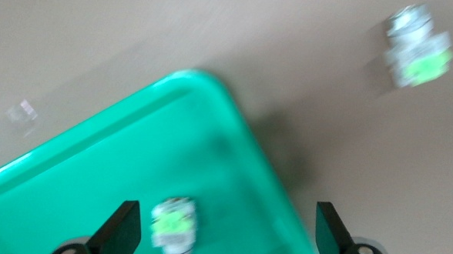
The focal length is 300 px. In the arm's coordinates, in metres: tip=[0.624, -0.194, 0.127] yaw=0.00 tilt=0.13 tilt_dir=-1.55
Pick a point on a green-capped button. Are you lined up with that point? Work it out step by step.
Green-capped button: pixel (175, 229)
Spot straight below the gripper: (236, 137)
Gap right in the image: about -0.061 m
Gap up in the image: about -0.091 m
Image right, in the arm's axes = (cos(yaw), sin(yaw)) = (cos(0.00), sin(0.00)) = (1.000, 0.000)
Image up, in the arm's axes = (-sin(yaw), cos(yaw)) = (0.000, 1.000)
Move = gap right * image right + gap up * image up = -0.061 * (1.000, 0.000) + (-0.091) * (0.000, 1.000) = (-0.061, -0.091) m
New position = tip + move = (0.624, -0.194) + (-0.061, -0.091) = (0.563, -0.285) m
Length of the move = sqrt((-0.061)^2 + (-0.091)^2) = 0.110 m
Lined up (within 0.02 m)? 0.110 >= 0.02, so no
